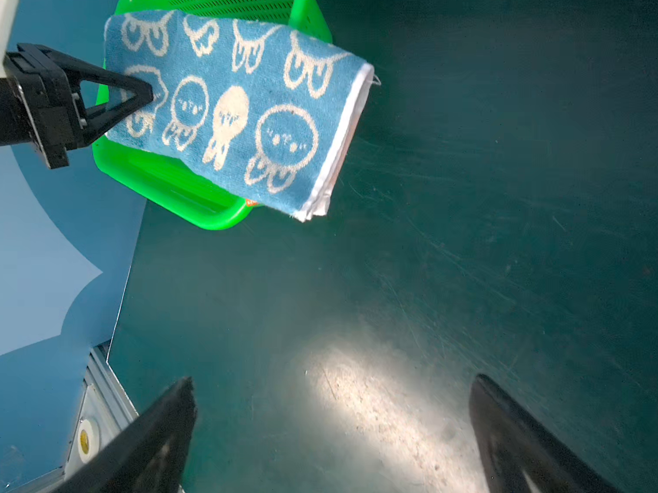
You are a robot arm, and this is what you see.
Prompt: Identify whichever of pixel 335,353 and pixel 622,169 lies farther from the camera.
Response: pixel 335,353

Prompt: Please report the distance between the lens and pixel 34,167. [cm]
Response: 43.7

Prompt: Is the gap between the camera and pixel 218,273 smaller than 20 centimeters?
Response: no

